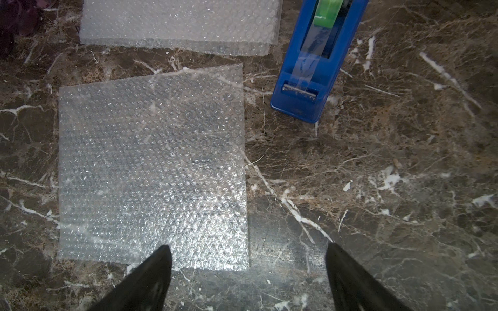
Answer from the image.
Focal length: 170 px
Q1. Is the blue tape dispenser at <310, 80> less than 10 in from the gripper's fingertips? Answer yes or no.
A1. Yes

